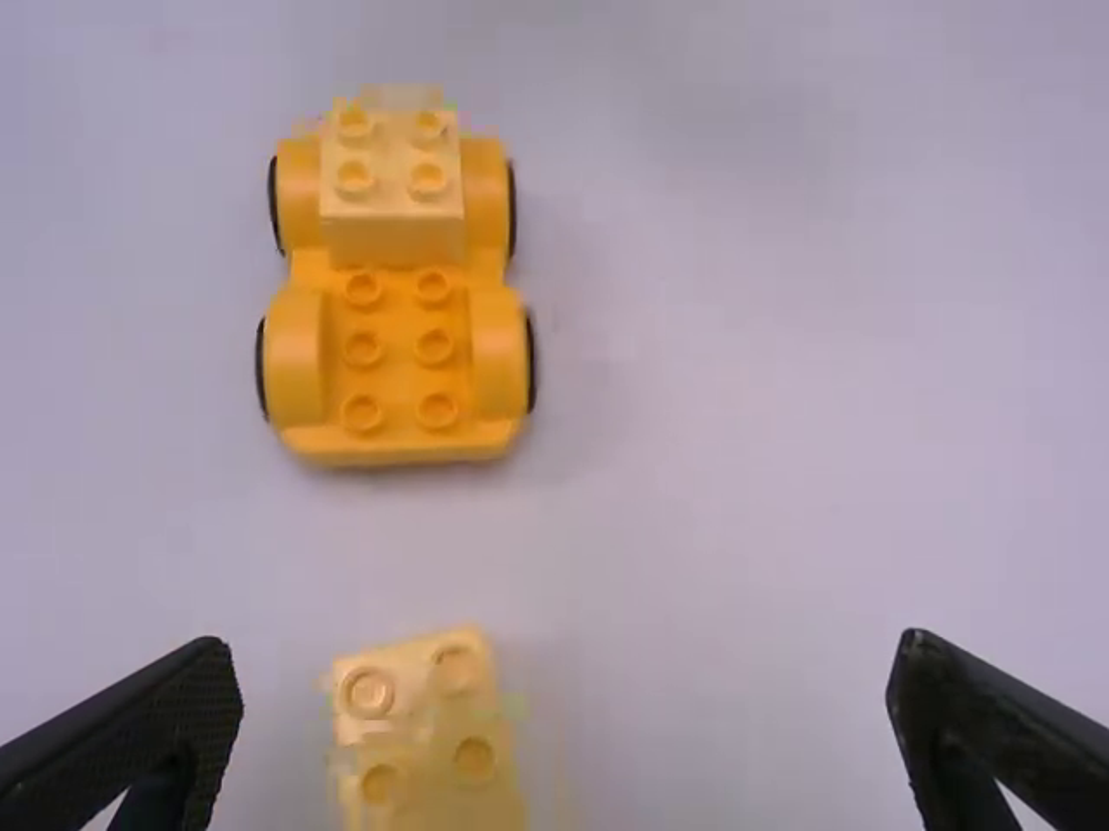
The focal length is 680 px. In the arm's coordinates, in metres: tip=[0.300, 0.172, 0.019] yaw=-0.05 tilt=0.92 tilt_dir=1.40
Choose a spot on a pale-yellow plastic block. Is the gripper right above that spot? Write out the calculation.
Pale-yellow plastic block: pixel (390, 206)
Where the gripper would land: (520, 703)
Error right in the picture ≈ -0.035 m
Error up in the picture ≈ 0.098 m
Picture right, in the arm's axes = (cos(yaw), sin(yaw)) = (cos(-0.05), sin(-0.05)) = (0.999, -0.050)
Picture up, in the arm's axes = (-sin(yaw), cos(yaw)) = (0.050, 0.999)
Move = error right * picture right + error up * picture up = -0.035 * (0.999, -0.050) + 0.098 * (0.050, 0.999) = (-0.030, 0.100) m
Target = tip + move = (0.300, 0.172) + (-0.030, 0.100) = (0.270, 0.272) m
Distance to move = sqrt((-0.030)^2 + 0.100^2) = 0.104 m
Lined up (within 0.02 m)? 0.104 >= 0.02, so no
